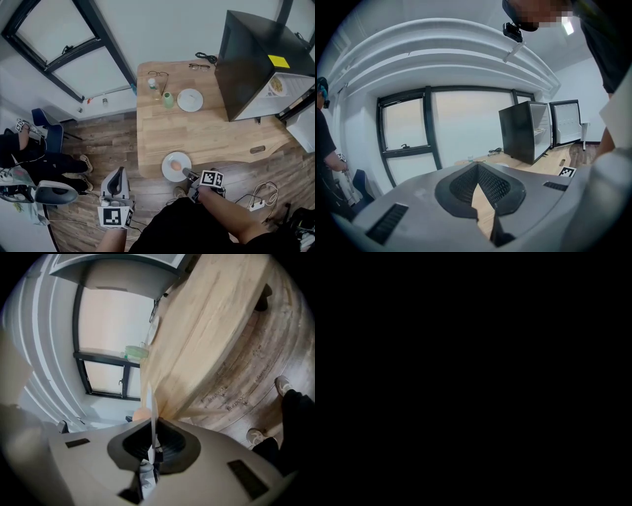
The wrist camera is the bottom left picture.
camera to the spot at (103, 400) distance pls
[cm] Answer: 136.1
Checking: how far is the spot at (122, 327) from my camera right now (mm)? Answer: 758
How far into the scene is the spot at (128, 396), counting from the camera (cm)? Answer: 160.4
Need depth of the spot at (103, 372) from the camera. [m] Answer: 1.107
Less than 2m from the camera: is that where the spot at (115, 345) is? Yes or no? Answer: yes
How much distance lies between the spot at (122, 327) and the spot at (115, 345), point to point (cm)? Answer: 26.4
